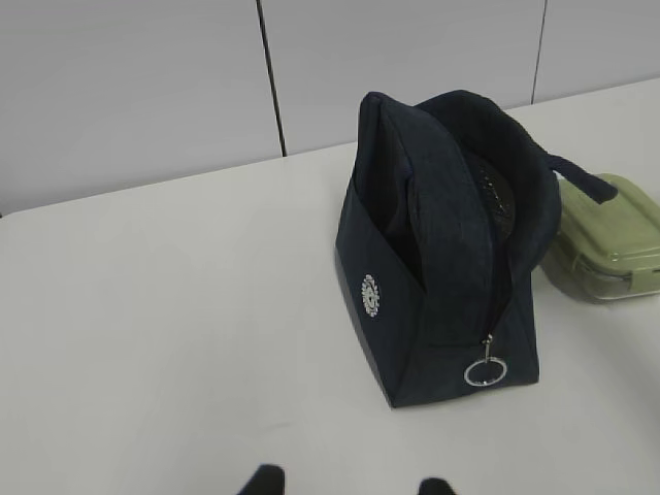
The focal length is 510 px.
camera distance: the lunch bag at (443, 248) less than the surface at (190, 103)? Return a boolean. True
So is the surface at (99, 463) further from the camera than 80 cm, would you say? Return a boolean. False
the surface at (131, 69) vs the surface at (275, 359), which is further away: surface at (131, 69)
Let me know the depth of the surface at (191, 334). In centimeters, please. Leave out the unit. 43.4
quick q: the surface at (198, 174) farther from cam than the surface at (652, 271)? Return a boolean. True
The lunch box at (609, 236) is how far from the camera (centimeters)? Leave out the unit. 39.2
